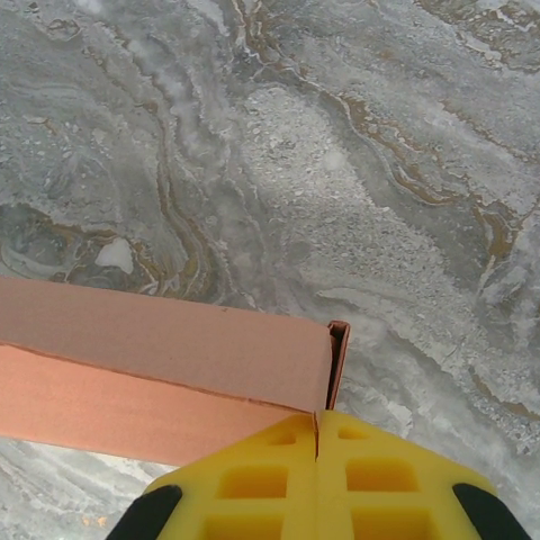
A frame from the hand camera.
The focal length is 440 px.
lateral and vertical TCP move to the paper box @ (x=142, y=354) = Left: 4.1 cm, up: 0.9 cm.
the paper box @ (x=142, y=354) forward distance from tips along the gripper's pointing direction = 1.7 cm.
